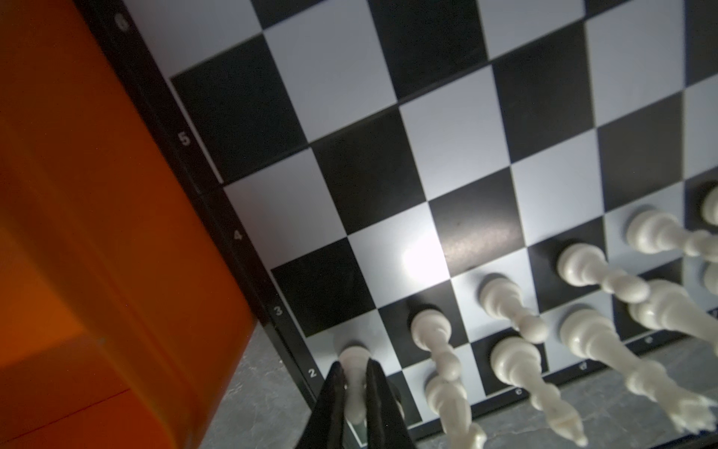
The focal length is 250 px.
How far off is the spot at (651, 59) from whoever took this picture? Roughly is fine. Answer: 8 cm
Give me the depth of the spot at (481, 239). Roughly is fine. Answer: 10 cm
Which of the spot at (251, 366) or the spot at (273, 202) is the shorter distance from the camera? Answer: The spot at (273, 202)
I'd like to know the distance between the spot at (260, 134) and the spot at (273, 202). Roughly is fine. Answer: 2 cm
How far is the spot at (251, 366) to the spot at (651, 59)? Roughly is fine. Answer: 19 cm
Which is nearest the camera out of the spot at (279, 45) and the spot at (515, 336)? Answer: The spot at (279, 45)
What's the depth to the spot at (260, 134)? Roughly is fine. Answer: 8 cm
